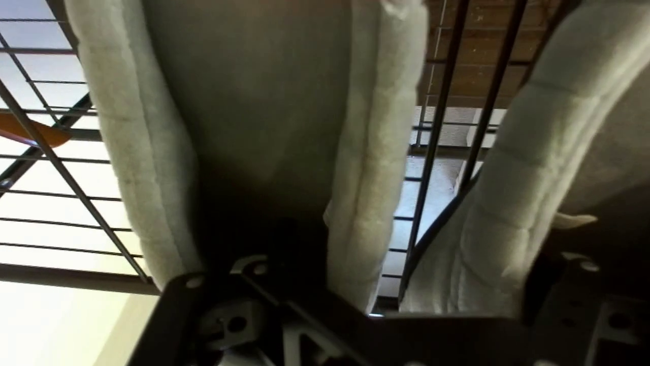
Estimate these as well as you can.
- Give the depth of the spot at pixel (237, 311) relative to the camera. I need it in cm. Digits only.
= 10.2
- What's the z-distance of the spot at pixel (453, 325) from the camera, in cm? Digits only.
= 8.9
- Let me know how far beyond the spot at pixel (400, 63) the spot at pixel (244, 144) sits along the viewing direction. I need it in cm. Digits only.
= 4.0
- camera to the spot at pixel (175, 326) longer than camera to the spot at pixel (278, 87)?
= No
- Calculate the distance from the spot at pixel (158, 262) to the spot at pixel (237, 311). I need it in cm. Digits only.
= 3.5
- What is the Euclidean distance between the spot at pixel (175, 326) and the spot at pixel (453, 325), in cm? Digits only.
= 6.7
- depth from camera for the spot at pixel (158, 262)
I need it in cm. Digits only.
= 11.9
